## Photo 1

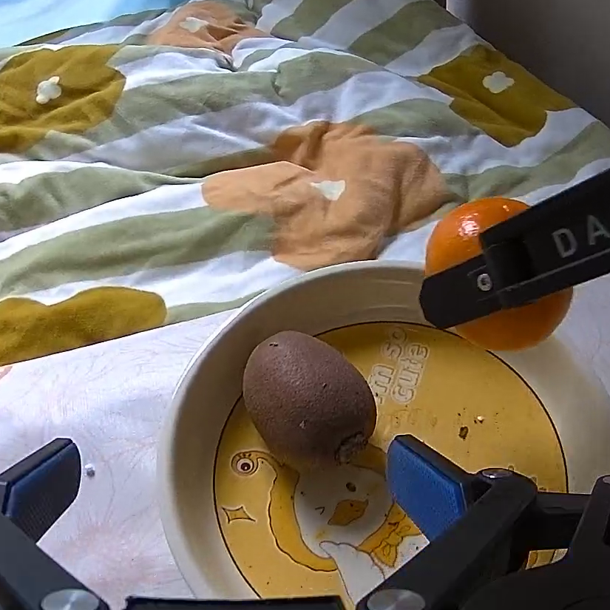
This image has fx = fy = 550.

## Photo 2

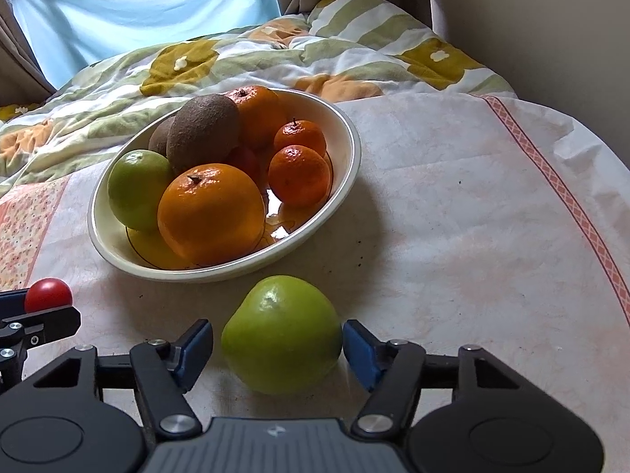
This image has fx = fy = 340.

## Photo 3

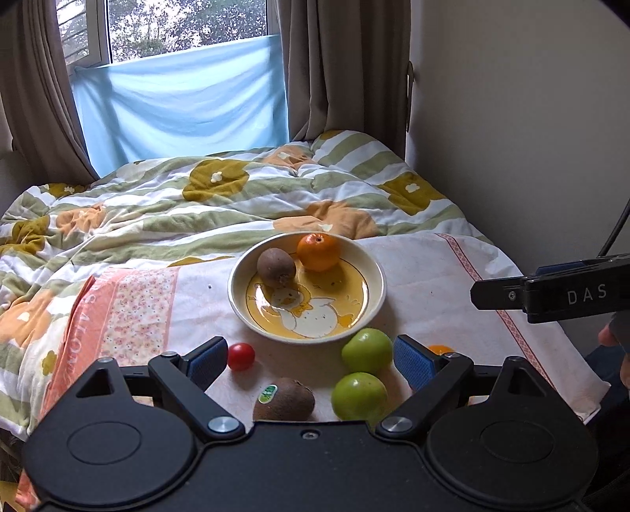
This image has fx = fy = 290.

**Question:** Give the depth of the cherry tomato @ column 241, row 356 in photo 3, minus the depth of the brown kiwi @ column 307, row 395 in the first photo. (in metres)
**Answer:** 0.082 m.

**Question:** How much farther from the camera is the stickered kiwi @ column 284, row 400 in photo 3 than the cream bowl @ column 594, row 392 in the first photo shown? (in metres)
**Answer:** 0.036 m.

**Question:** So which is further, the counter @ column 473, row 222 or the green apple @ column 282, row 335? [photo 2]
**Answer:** The counter.

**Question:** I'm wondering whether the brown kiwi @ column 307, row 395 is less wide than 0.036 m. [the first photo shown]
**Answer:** No.

